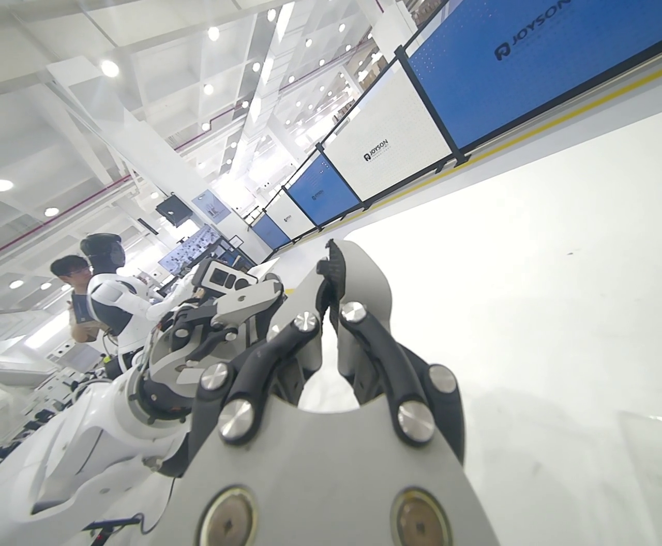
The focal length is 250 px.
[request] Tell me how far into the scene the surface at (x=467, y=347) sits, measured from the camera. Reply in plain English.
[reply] From where the picture was taken, the surface at (x=467, y=347) is about 22 cm away.
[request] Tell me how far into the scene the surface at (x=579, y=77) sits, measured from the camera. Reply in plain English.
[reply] From where the picture was taken, the surface at (x=579, y=77) is about 147 cm away.
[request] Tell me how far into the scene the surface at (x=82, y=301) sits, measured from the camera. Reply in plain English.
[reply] From where the picture was taken, the surface at (x=82, y=301) is about 132 cm away.
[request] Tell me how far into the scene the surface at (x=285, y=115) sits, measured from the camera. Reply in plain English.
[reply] From where the picture was taken, the surface at (x=285, y=115) is about 714 cm away.
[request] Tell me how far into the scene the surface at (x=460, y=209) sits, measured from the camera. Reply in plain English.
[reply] From where the picture was taken, the surface at (x=460, y=209) is about 40 cm away.
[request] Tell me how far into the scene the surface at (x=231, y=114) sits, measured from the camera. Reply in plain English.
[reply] From where the picture was taken, the surface at (x=231, y=114) is about 705 cm away.
